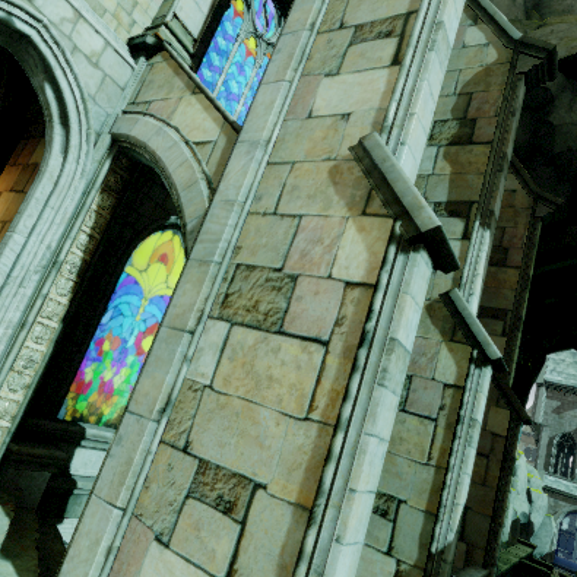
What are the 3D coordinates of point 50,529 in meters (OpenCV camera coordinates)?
(-3.66, 3.69, 7.20)

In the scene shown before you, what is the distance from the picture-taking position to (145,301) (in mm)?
12319

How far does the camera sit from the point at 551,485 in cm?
4494

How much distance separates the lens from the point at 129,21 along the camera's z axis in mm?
8287

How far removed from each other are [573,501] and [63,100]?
52.1 m

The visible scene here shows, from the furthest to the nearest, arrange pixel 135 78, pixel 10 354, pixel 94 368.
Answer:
pixel 94 368
pixel 135 78
pixel 10 354

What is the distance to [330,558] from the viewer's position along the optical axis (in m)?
3.67

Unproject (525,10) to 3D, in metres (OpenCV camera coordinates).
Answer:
(8.96, -10.55, 17.64)

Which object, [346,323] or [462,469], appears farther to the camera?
[462,469]

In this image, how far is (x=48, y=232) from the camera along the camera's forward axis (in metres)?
7.19

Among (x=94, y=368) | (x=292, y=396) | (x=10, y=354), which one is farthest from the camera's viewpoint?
(x=94, y=368)

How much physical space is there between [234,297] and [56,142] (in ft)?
15.0

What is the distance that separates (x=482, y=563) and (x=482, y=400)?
622 cm

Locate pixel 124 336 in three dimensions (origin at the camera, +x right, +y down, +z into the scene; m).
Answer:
(-4.29, 1.25, 12.17)

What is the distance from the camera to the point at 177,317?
5.19 metres

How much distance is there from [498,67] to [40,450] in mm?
11100

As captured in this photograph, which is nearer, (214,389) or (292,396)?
(292,396)

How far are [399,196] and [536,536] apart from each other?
48.1 meters

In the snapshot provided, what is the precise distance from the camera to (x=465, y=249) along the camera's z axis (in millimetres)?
8483

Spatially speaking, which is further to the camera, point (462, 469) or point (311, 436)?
point (462, 469)

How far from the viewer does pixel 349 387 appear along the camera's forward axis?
12.8 feet

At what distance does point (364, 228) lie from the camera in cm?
455

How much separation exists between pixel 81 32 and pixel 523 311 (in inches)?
495
